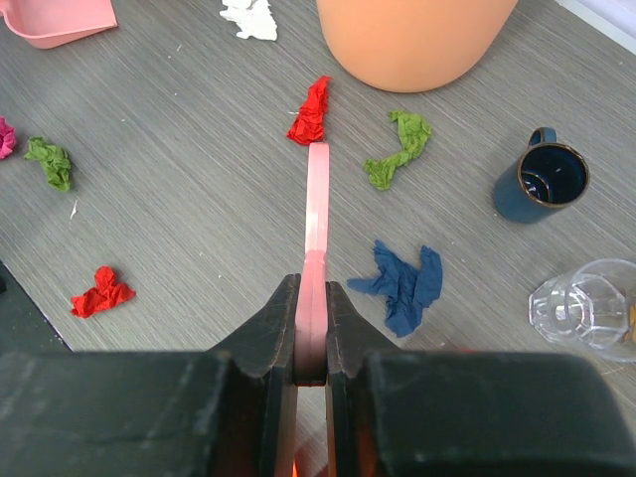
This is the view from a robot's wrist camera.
Given the point at <282, 44> and the point at <185, 456>, the farther one from the lens is the point at <282, 44>.
A string stretched from the point at <185, 456> to the point at <282, 44> would measure 20.8 inches.
Between the point at <438, 324> and the point at <90, 209>, the distance is 16.5 inches.
The distance from the camera to the point at <90, 209> comes out to 18.0 inches.
Along the camera's viewing axis, the point at <249, 49> is 19.3 inches out.
The point at <438, 324> lies at roughly 15.9 inches from the camera.
Taking depth into account, the point at <617, 161> and the point at <58, 159> are 25.1 inches apart.
The point at <617, 161> sits 16.9 inches from the camera.
